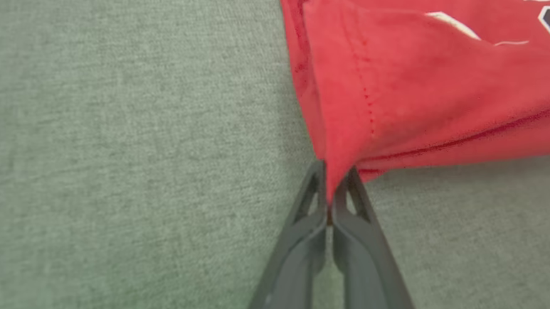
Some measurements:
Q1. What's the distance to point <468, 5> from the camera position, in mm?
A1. 178 millimetres from the camera.

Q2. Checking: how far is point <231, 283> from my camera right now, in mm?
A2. That's 105 millimetres.

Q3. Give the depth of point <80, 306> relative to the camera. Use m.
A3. Close to 0.10 metres.

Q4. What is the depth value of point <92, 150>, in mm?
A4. Estimated at 123 millimetres.

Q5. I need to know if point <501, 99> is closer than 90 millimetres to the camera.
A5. no

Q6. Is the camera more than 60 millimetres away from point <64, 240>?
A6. yes

